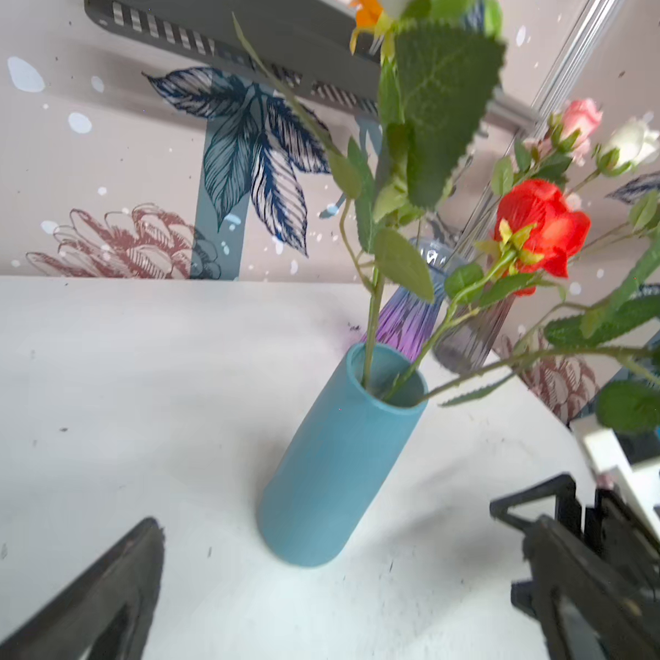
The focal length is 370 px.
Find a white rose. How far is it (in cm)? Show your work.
Location: (637, 145)
Edge pixels: (618, 128), (649, 161)
Span in the image = sqrt((649 - 618)^2 + (161 - 128)^2) = 45 px
True span: about 5.2 cm
Depth = focal length * true span / span in the image = 370 * 5.2 / 45 = 42.8 cm
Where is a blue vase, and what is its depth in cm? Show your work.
Location: (351, 436)
Edge pixels: (295, 433), (381, 485)
Span in the image = sqrt((381 - 295)^2 + (485 - 433)^2) = 100 px
True span: about 8.1 cm
Depth = focal length * true span / span in the image = 370 * 8.1 / 100 = 30.0 cm
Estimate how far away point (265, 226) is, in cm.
68.0
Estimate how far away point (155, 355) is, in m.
0.496
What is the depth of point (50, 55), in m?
0.421
